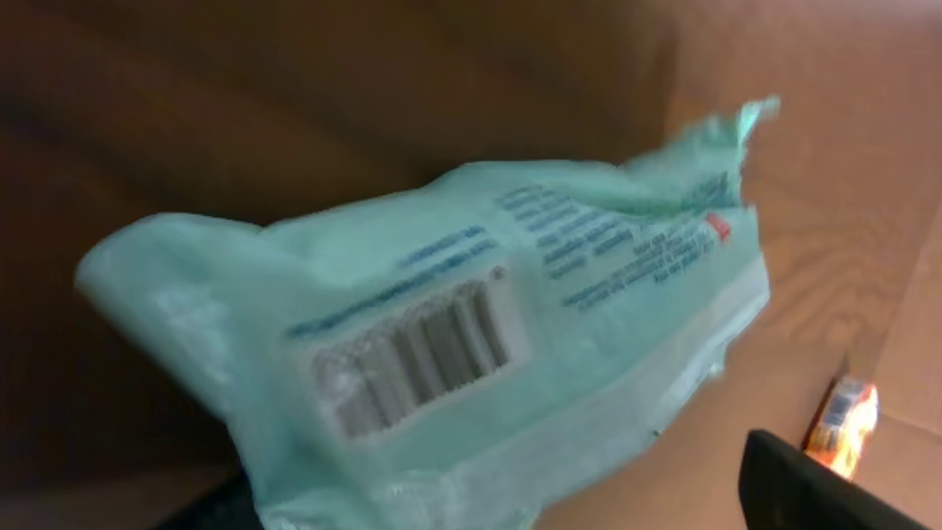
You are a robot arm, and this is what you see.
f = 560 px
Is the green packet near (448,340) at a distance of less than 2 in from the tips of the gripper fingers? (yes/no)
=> Yes
